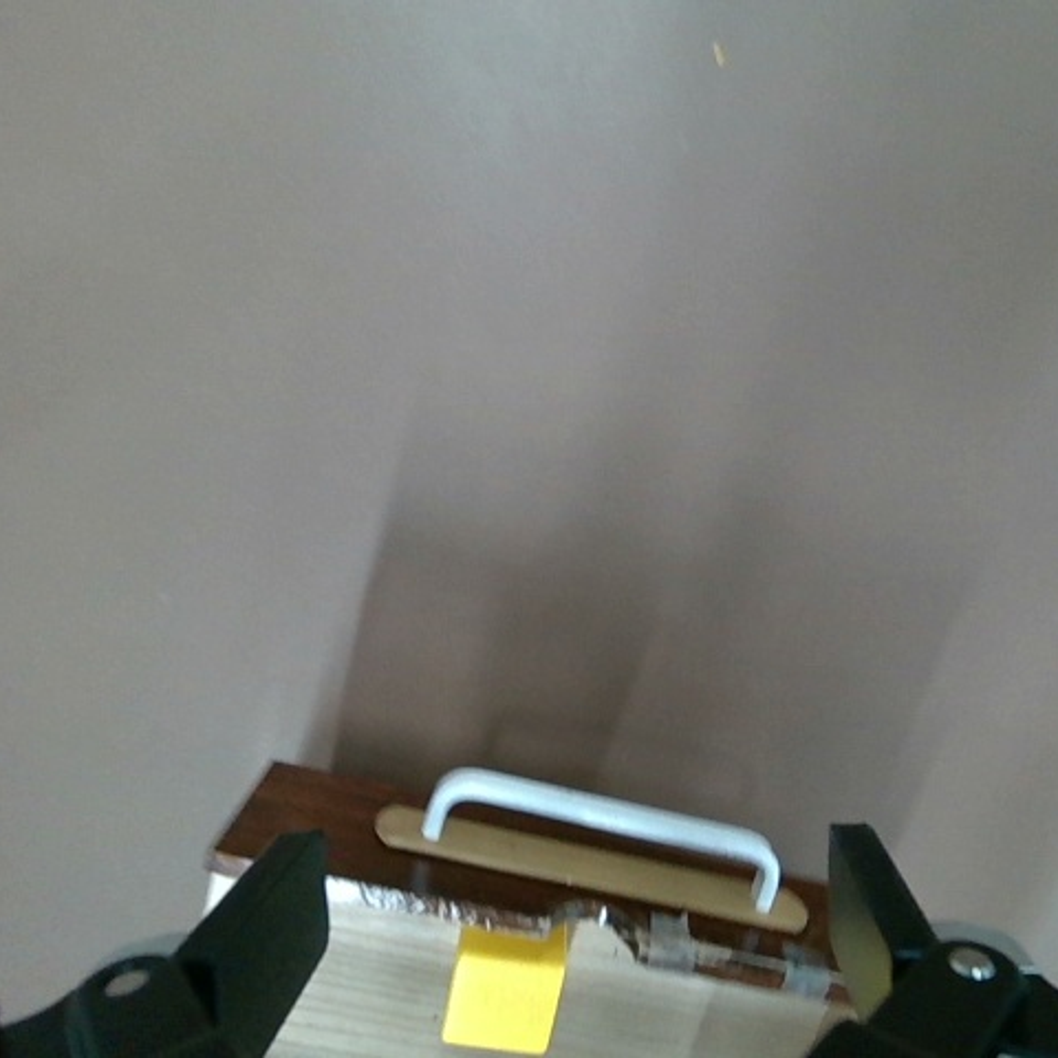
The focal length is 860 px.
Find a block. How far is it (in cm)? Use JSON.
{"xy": [508, 990], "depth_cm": 37.8}
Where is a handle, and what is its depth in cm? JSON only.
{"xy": [600, 810], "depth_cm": 38.7}
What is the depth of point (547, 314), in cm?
46.5
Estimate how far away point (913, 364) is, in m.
0.487
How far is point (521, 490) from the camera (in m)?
0.492
